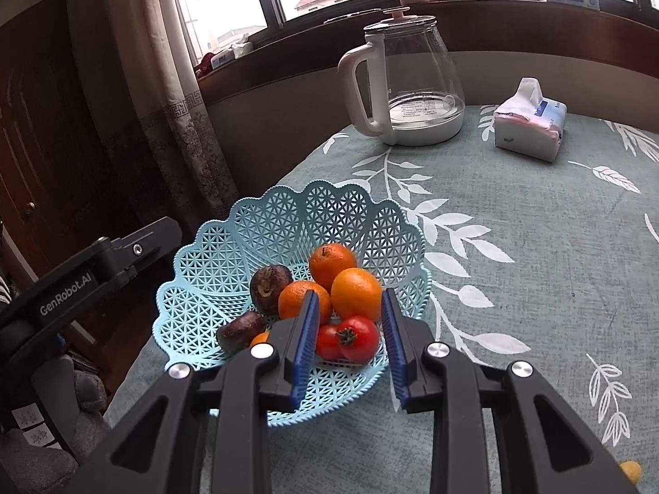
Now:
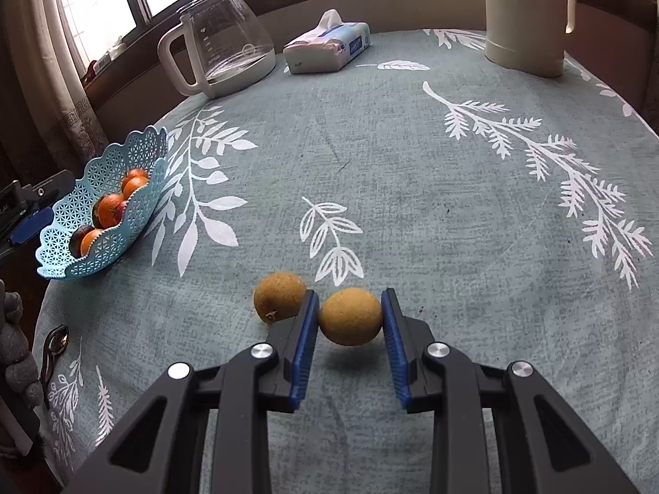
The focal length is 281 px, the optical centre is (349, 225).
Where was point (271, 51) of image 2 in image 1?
[462, 106]
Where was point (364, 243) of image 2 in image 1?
[632, 407]
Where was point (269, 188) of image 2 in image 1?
[552, 335]
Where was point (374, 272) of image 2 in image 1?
[635, 432]
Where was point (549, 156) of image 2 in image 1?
out of view
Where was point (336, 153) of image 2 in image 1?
[604, 301]
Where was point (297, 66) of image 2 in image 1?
[507, 141]
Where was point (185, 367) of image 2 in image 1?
on the gripper
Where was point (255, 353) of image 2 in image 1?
on the gripper
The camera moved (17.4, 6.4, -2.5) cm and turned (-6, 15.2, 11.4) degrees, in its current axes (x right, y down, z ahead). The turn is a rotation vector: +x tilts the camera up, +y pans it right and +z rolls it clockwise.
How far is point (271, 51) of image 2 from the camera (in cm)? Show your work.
Match in image 1: (462, 106)
Lens distortion: too large to triangulate
Estimated depth ≈ 42.2 cm
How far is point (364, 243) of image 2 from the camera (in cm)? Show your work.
Match in image 1: (632, 407)
Lens distortion: too large to triangulate
Estimated depth ≈ 16.3 cm
